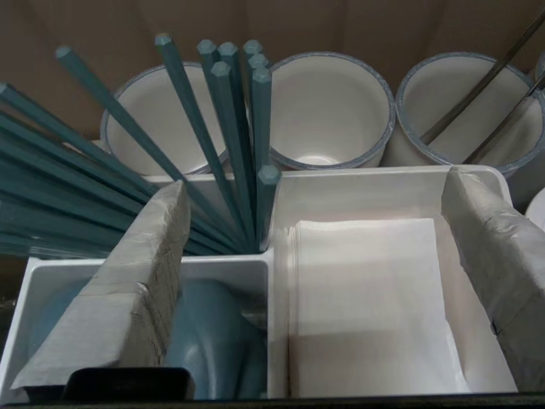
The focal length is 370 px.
The picture puts the white caddy at column 368, row 193 at a depth of 24.4 cm.
The distance between the camera and the surface at column 480, row 61 comes out to 27.1 cm.
The camera sees the surface at column 441, row 166 at a depth of 22.4 cm.
Checking the surface at column 382, row 200 against the surface at column 245, row 156, the one with less depth is the surface at column 245, row 156.
Subtracting the depth of the surface at column 541, row 347 from that of the surface at column 238, row 259 gives 14.2 cm.
